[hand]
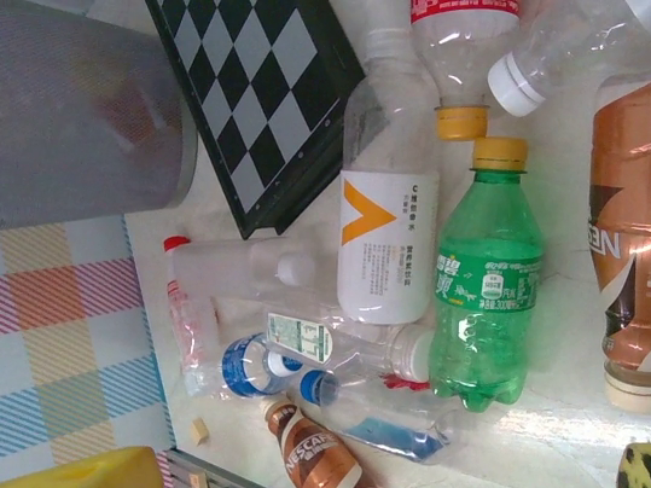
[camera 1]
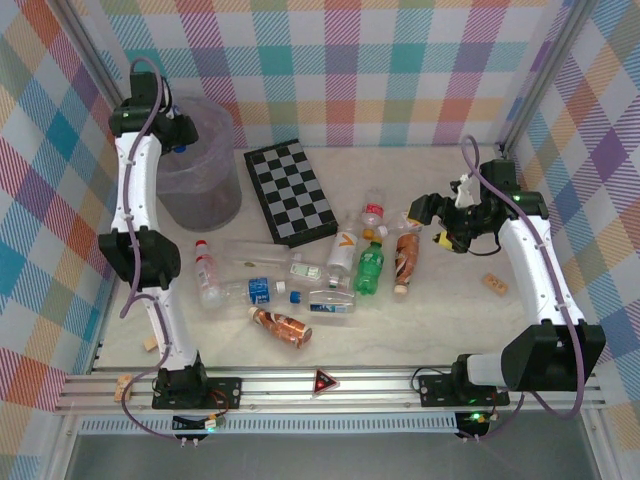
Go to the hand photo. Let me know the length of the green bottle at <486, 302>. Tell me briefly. The span of the green bottle at <486, 302> along its longest direction is 16.0 cm.
